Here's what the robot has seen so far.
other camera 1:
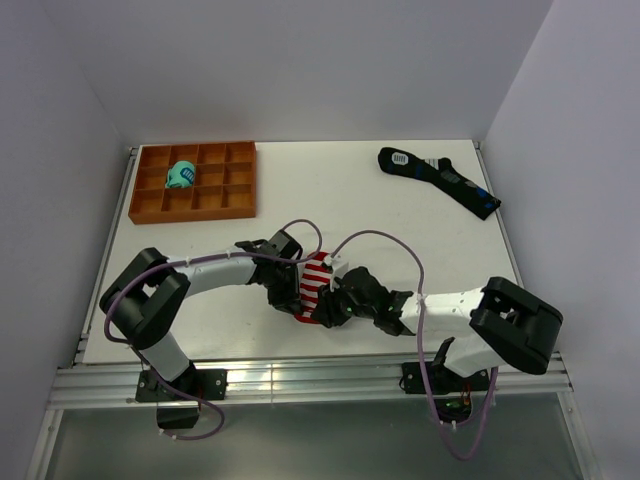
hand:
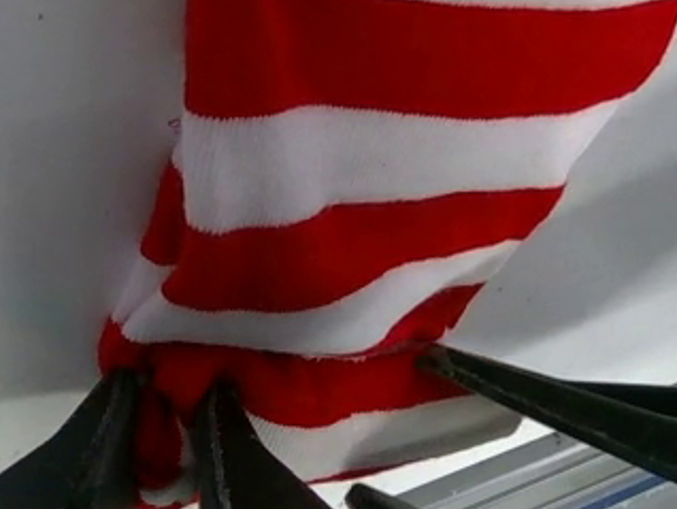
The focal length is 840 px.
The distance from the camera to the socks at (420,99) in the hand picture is 4.7 inches.
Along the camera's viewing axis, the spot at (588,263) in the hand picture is 8.0 inches out.
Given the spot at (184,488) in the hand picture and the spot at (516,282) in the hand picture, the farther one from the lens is the spot at (516,282) in the hand picture.
